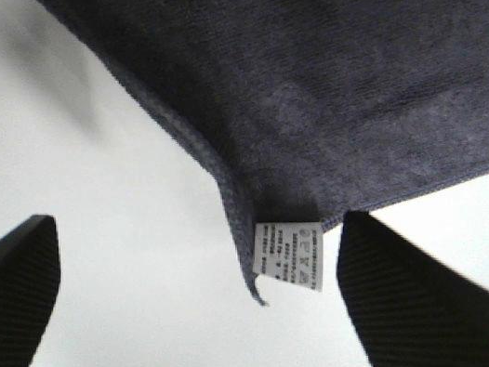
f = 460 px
Can you estimate how wide the tag at (288, 255) actually is? I'd put it at 2.5 centimeters.
Checking: how far is the towel at (321, 62) from the tag at (288, 255)? Approximately 7.4 centimeters.
